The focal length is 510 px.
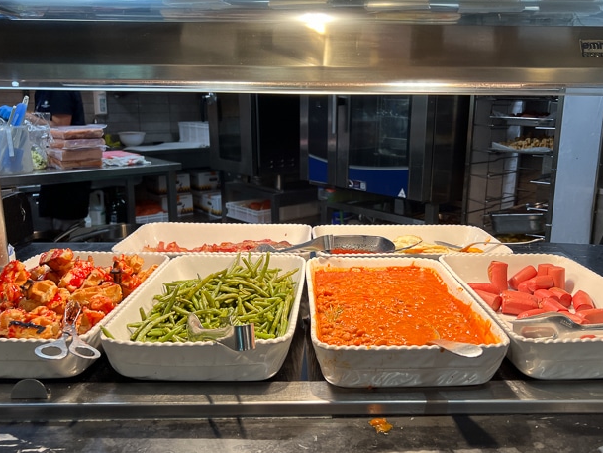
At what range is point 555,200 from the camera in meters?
3.20

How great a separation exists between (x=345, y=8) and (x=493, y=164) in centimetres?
273

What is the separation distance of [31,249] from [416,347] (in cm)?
158

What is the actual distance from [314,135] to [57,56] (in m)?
2.99

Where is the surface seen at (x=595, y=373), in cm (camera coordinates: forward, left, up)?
(106, -61, -31)

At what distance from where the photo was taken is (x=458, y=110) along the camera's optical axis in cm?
326

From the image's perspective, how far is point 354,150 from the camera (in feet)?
12.2

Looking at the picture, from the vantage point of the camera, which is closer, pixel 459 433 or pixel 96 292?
pixel 459 433

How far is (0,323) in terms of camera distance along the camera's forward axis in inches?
43.2

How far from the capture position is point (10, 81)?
1074mm

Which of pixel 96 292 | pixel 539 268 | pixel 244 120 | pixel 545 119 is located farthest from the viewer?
pixel 244 120

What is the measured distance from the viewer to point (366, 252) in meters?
1.79

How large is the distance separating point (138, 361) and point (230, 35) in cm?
70

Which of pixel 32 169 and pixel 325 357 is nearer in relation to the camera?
pixel 325 357

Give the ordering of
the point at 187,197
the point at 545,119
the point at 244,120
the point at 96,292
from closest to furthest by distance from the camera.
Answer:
the point at 96,292 → the point at 545,119 → the point at 244,120 → the point at 187,197

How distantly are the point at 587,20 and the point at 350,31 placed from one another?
53 centimetres

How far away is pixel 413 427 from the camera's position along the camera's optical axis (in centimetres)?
98

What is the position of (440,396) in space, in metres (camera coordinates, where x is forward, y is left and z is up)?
(1.02, -0.28, -0.34)

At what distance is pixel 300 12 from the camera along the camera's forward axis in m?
1.07

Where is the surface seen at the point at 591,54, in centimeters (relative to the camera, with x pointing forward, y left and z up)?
(107, -62, 37)

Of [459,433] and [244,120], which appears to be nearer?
[459,433]

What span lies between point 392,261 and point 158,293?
0.68 metres

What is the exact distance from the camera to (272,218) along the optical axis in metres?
4.53
